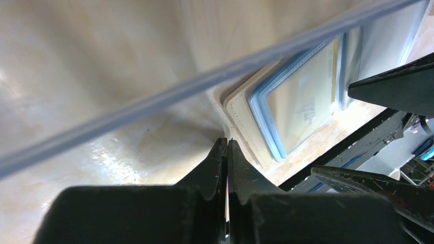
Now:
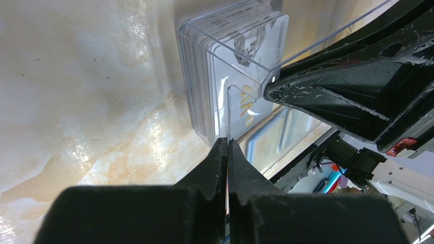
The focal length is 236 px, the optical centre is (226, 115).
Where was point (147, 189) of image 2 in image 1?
on the gripper
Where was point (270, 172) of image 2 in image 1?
[332, 138]
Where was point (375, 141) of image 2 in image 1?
out of view
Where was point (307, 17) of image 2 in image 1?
out of view
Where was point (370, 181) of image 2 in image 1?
out of view
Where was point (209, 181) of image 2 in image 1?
on the gripper
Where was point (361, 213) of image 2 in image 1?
on the gripper
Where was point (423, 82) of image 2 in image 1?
out of view
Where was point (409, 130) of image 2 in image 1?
out of view
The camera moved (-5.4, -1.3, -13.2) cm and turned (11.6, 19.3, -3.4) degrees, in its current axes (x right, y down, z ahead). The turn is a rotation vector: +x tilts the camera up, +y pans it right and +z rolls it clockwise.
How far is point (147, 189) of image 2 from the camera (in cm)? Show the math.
Match in image 1: it moves with the camera, so can't triangulate
Depth by eye ~ 3.3 cm
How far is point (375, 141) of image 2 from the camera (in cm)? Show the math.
Match in image 1: out of view, so can't triangulate
Depth by eye ~ 15.0 cm
